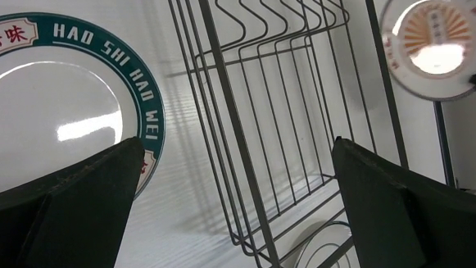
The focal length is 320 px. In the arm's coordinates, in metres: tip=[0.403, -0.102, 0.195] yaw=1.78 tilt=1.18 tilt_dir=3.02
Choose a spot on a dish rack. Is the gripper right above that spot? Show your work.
Dish rack: at (260, 16)
Where the gripper would land: (116, 157)
Error right in the image ≈ 0.169 m
Error up in the image ≈ 0.186 m
Image right, in the arm's axes = (cos(yaw), sin(yaw)) = (cos(1.78), sin(1.78)) = (-0.208, 0.978)
Image up, in the arm's axes = (-sin(yaw), cos(yaw)) = (-0.978, -0.208)
Move = error right × image right + error up × image up = 0.169 × (-0.208, 0.978) + 0.186 × (-0.978, -0.208) = (-0.217, 0.127) m
Goal = tip + move = (0.403, -0.102) + (-0.217, 0.127) = (0.186, 0.025) m
Distance to move = √((-0.217)² + 0.127²) = 0.251 m
Lined up (within 0.02 m)? 0.251 ≥ 0.02, so no
